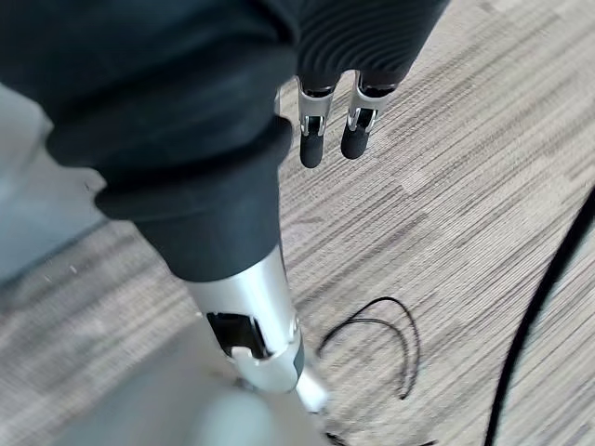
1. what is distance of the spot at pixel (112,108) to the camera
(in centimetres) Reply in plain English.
Looking through the camera, the spot at pixel (112,108) is about 4.8 cm away.
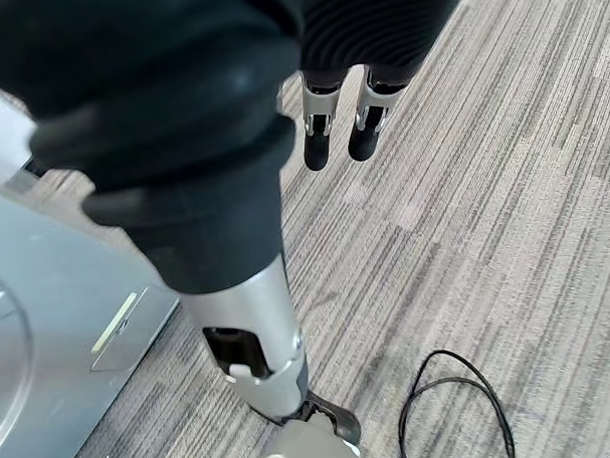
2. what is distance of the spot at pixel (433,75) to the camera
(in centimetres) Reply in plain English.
Looking through the camera, the spot at pixel (433,75) is about 79.1 cm away.
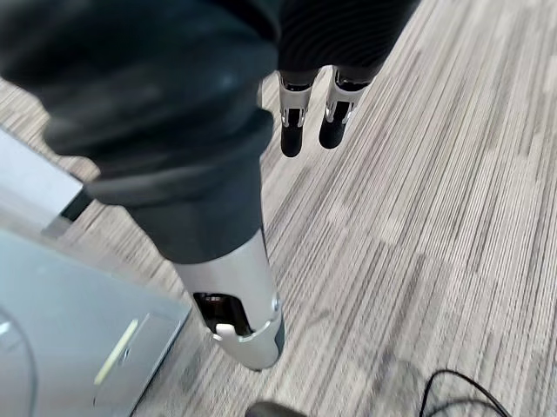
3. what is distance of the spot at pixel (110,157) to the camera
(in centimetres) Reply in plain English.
Looking through the camera, the spot at pixel (110,157) is about 5.8 cm away.
